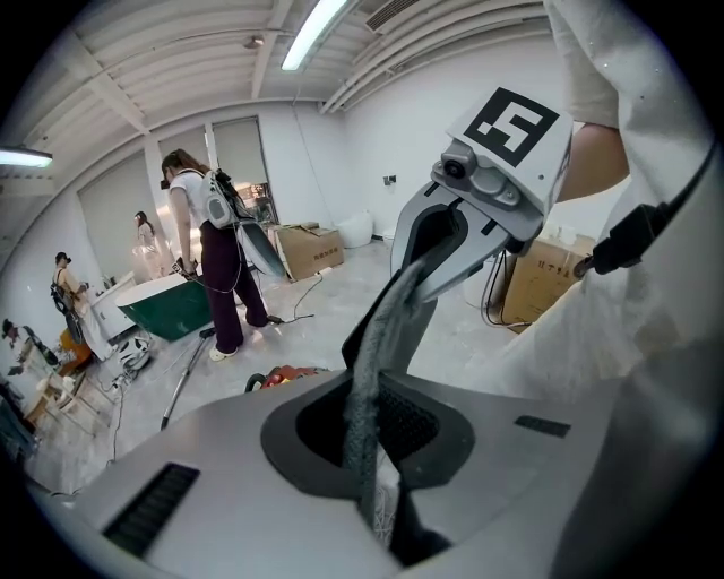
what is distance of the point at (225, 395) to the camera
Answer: About 79.8 centimeters.
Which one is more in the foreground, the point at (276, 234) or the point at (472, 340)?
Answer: The point at (472, 340) is in front.
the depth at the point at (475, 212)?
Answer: Maybe 12.1 centimeters.
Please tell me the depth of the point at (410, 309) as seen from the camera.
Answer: Roughly 15.6 centimeters from the viewpoint.
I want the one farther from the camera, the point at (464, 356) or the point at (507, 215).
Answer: The point at (464, 356) is farther.
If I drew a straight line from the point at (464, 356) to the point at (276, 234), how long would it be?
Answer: Somewhere around 204.8 centimeters.
